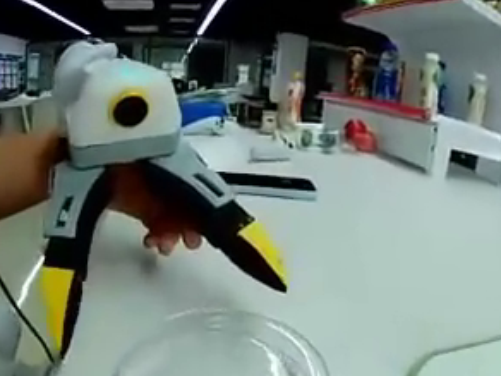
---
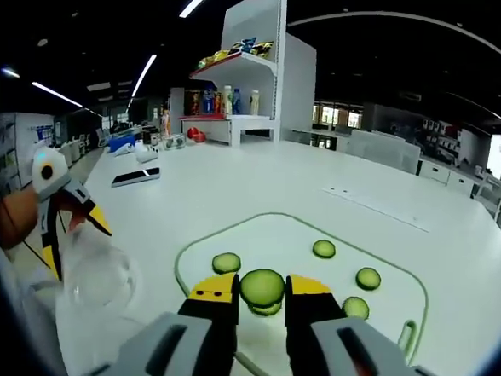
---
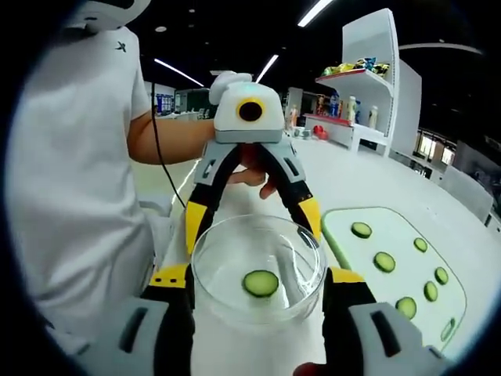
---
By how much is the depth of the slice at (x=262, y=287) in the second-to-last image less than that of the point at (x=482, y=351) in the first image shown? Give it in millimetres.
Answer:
101 mm.
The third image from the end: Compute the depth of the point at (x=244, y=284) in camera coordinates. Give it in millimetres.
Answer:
276 mm.
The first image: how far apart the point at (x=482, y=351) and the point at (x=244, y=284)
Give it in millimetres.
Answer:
192 mm.
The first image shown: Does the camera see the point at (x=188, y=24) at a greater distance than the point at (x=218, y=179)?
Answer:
Yes.
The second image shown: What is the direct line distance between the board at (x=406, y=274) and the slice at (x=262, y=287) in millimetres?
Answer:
206 mm.
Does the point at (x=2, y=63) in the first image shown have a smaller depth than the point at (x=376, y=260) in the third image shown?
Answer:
No.
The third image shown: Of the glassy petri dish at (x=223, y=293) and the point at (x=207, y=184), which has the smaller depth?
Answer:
The glassy petri dish at (x=223, y=293).
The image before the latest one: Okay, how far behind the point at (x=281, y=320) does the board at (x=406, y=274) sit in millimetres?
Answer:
21 mm.
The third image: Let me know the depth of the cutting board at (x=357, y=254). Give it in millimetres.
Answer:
163 mm.
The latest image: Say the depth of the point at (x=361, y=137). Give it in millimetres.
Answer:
817 mm.
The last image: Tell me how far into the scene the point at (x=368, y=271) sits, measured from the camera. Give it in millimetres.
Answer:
138 mm.
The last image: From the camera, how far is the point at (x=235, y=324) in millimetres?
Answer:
92 mm.
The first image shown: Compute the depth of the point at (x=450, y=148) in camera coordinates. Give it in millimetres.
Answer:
863 mm.
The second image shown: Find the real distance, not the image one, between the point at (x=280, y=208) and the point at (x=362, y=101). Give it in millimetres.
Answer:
5104 mm.
